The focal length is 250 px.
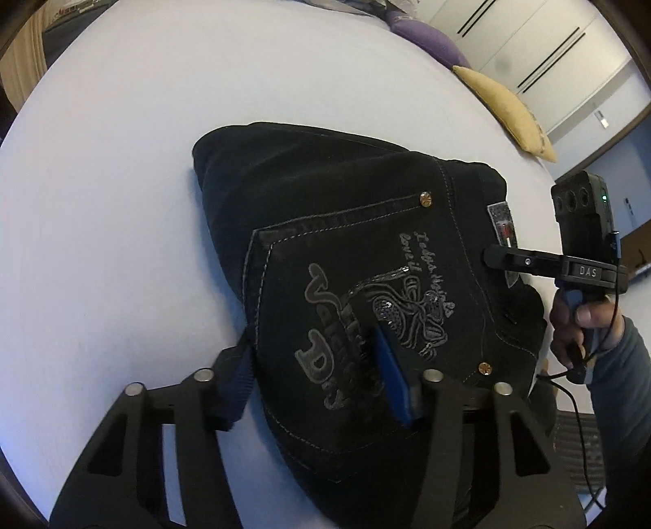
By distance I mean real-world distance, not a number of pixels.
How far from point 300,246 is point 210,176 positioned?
61 millimetres

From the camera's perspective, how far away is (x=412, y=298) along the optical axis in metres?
0.132

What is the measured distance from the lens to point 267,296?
96 mm

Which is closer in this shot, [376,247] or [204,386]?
[204,386]

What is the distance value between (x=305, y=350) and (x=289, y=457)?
0.053 metres

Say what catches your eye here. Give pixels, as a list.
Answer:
- yellow cushion (508, 109)
- white table (101, 203)
- purple cushion (427, 36)

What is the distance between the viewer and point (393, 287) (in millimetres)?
127

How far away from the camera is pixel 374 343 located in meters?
0.104

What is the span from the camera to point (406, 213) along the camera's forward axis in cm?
14.2

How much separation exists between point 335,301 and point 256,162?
75 millimetres

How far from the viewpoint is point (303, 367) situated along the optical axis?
0.094 meters

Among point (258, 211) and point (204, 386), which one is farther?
point (258, 211)

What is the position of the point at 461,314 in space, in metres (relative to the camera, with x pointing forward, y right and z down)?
(0.146, 0.093, 0.033)

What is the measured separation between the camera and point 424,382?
69 mm

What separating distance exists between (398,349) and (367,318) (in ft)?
0.085

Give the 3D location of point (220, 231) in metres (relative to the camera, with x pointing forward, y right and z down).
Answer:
(0.105, -0.044, -0.015)

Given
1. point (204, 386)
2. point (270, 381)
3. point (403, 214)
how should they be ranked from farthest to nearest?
point (403, 214) > point (270, 381) > point (204, 386)

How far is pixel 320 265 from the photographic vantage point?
0.105 meters
